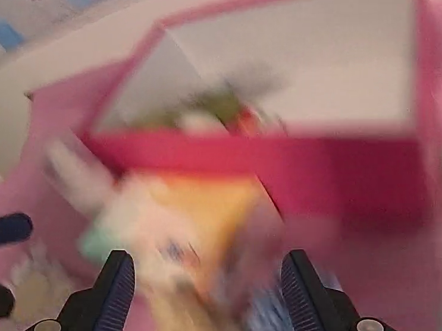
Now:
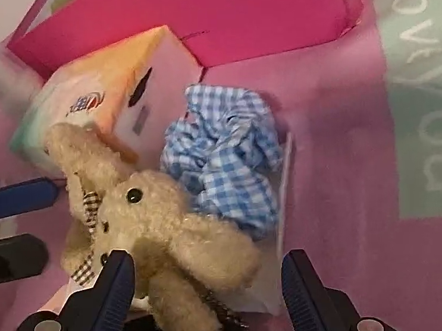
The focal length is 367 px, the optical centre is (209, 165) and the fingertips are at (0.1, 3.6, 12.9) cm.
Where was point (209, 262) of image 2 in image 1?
out of view
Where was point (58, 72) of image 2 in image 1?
[135, 182]
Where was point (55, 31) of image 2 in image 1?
[141, 146]
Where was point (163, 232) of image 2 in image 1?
out of view
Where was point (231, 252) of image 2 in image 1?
out of view
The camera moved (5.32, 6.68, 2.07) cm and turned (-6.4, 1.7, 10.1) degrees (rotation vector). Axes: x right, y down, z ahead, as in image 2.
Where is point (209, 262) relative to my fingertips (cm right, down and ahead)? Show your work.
In image 1: out of view, so can't triangulate
Estimated depth ≈ 11.6 cm
Right of the camera = (x - centre x) * depth / focal length = (209 - 209) * 11.6 / 367 = 0.0 cm
Down from the camera = (y - centre y) * depth / focal length = (262 - 165) * 11.6 / 367 = 3.1 cm
From the fingertips = (right, down, depth) - fingertips = (0.0, 3.1, 11.6) - (0.1, 3.6, 12.9) = (-0.1, -0.5, -1.3) cm
Would closing now pinch that exact spot? yes
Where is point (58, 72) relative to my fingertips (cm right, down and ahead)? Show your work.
In image 1: (135, 182)
Lens distortion: too large to triangulate
Estimated depth ≈ 26.5 cm
Right of the camera ≈ -11.9 cm
Down from the camera ≈ -7.3 cm
From the fingertips = (right, down, depth) - fingertips = (-11.9, -7.3, 26.5) - (0.1, 3.6, 12.9) = (-12.0, -10.9, 13.6) cm
Would closing now pinch that exact spot? no
